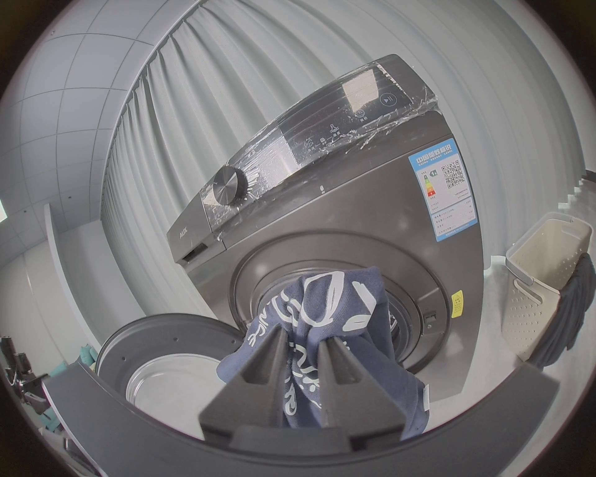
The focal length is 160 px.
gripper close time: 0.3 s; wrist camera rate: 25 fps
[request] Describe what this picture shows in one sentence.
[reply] A gripper holds a dark blue cloth with white printing in front of the open door of a dark front-loading washing machine, with a laundry basket off to the right.
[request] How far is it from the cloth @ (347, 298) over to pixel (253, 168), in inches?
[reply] 8.2 in.
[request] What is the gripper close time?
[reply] 0.3 s
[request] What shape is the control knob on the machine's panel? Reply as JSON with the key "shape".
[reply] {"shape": "round"}
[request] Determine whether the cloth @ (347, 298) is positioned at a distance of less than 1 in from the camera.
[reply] No.
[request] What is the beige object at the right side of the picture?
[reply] A laundry basket
